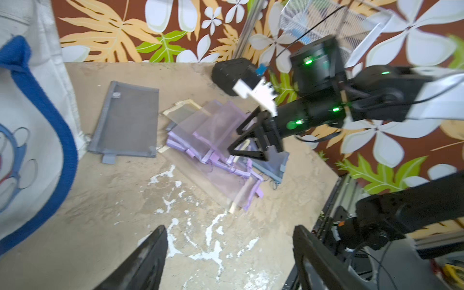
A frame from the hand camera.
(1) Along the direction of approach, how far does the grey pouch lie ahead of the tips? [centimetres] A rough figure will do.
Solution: 32 cm
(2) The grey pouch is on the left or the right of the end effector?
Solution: left
